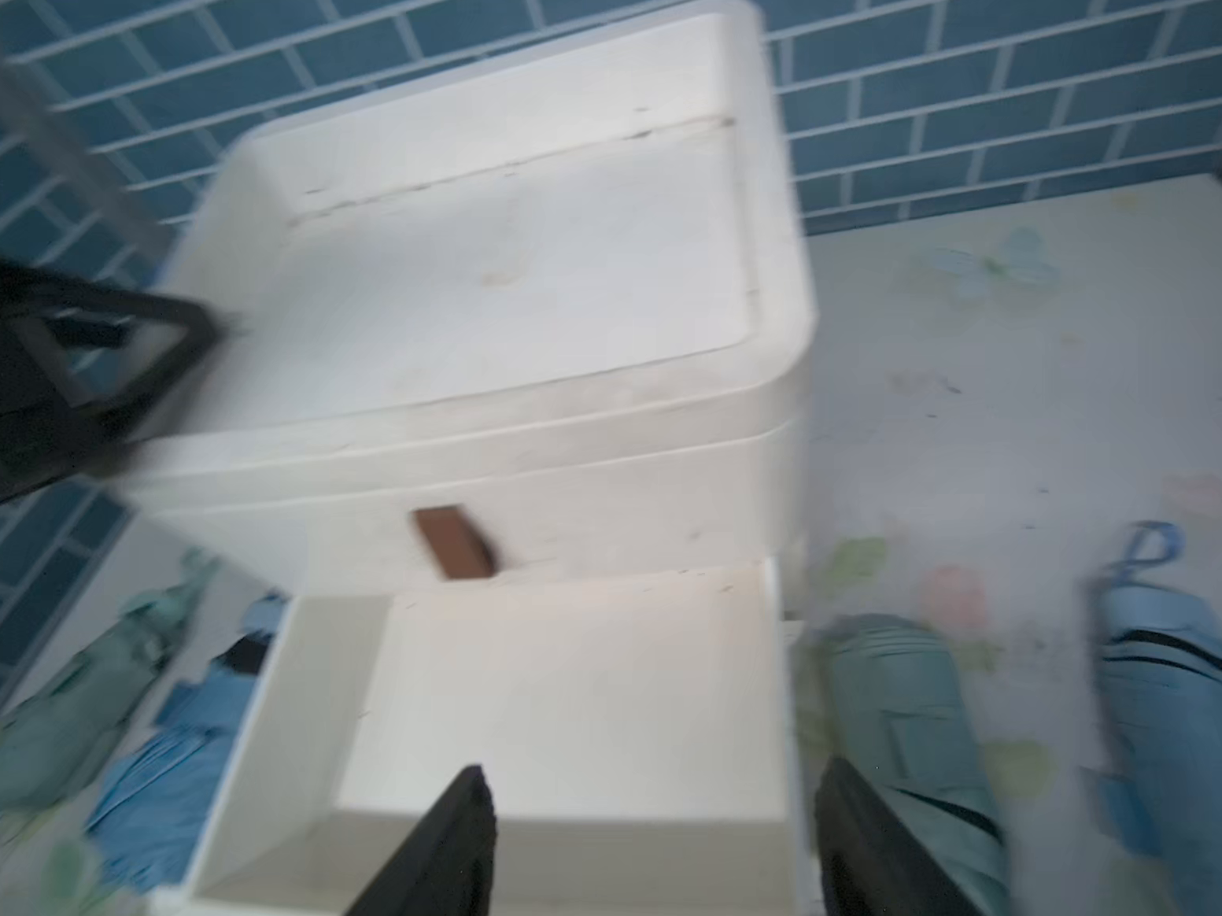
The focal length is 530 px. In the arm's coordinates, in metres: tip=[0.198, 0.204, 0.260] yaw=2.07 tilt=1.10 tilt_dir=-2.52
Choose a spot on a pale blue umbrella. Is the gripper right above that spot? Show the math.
Pale blue umbrella: at (1202, 709)
Going straight down, the gripper lands at: (748, 859)
Error right in the picture ≈ 0.227 m
Error up in the picture ≈ 0.055 m
Picture right, in the arm's axes = (cos(yaw), sin(yaw)) = (cos(2.07), sin(2.07)) = (-0.479, 0.878)
Picture up, in the arm's axes = (-sin(yaw), cos(yaw)) = (-0.878, -0.479)
Move = error right * picture right + error up * picture up = 0.227 * (-0.479, 0.878) + 0.055 * (-0.878, -0.479) = (-0.157, 0.173) m
New position = tip + move = (0.198, 0.204) + (-0.157, 0.173) = (0.041, 0.377) m
Distance to move = sqrt((-0.157)^2 + 0.173^2) = 0.234 m
Lined up (within 0.02 m)? 0.234 >= 0.02, so no
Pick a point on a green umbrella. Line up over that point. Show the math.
Green umbrella: at (907, 726)
Going straight down, the gripper lands at: (748, 859)
Error right in the picture ≈ 0.092 m
Error up in the picture ≈ 0.054 m
Picture right, in the arm's axes = (cos(yaw), sin(yaw)) = (cos(2.07), sin(2.07)) = (-0.479, 0.878)
Picture up, in the arm's axes = (-sin(yaw), cos(yaw)) = (-0.878, -0.479)
Move = error right * picture right + error up * picture up = 0.092 * (-0.479, 0.878) + 0.054 * (-0.878, -0.479) = (-0.091, 0.055) m
New position = tip + move = (0.198, 0.204) + (-0.091, 0.055) = (0.107, 0.259) m
Distance to move = sqrt((-0.091)^2 + 0.055^2) = 0.106 m
Lined up before the move (within 0.02 m)? 0.106 >= 0.02, so no
